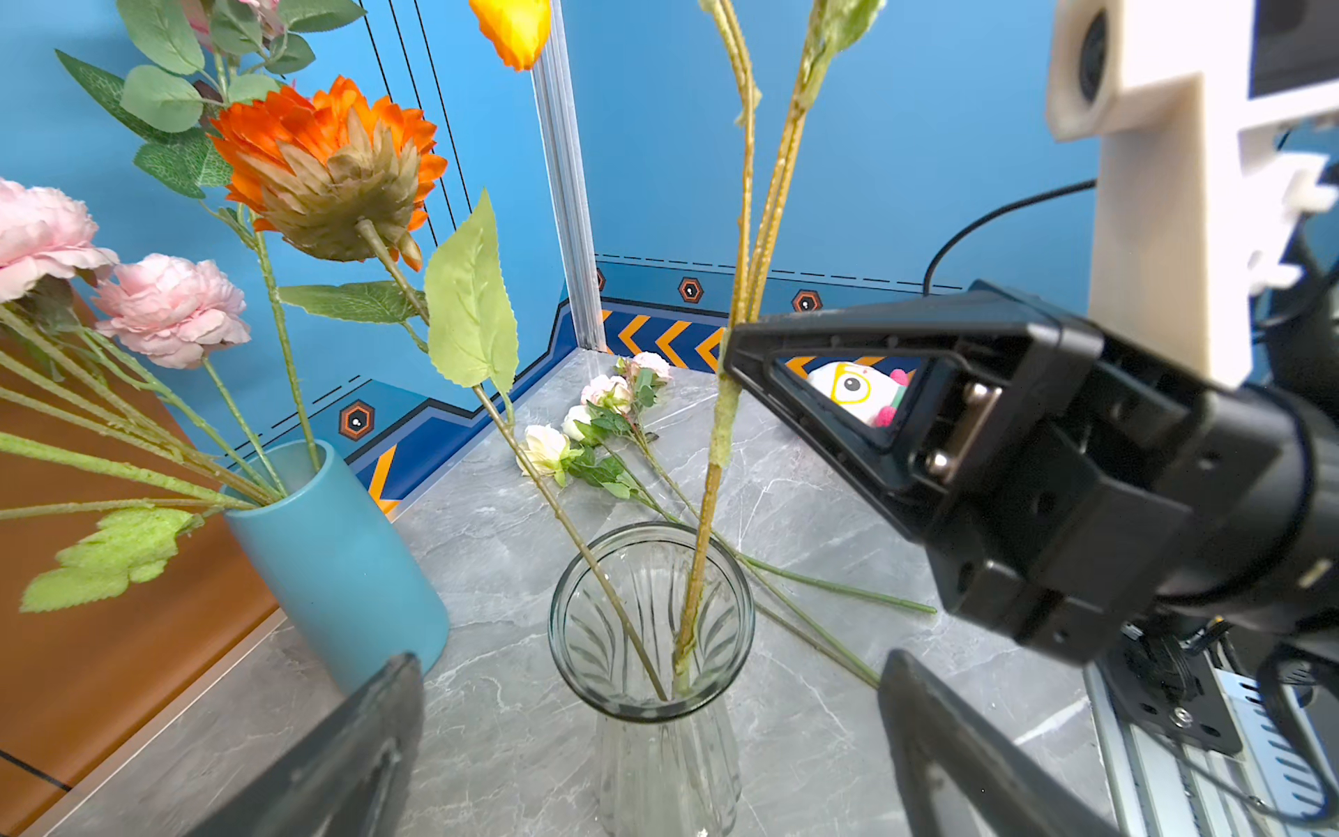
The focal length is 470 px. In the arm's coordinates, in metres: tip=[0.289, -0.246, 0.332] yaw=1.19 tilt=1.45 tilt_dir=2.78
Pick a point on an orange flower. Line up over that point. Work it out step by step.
Orange flower: at (324, 168)
Going straight down, the gripper lands: below the picture
Offset right in the picture ≈ -0.130 m
Offset up in the picture ≈ 0.169 m
Picture right, in the arm's axes = (cos(yaw), sin(yaw)) = (cos(1.19), sin(1.19)) = (0.372, 0.928)
Picture up, in the arm's axes = (-sin(yaw), cos(yaw)) = (-0.928, 0.372)
Move = offset right × picture right + offset up × picture up = -0.130 × (0.372, 0.928) + 0.169 × (-0.928, 0.372) = (-0.205, -0.058) m
New position = tip + move = (0.289, -0.246) + (-0.205, -0.058) = (0.084, -0.304) m
Distance to move = √((-0.205)² + (-0.058)²) = 0.213 m
Already lined up (within 0.02 m)? 0.213 ≥ 0.02, so no
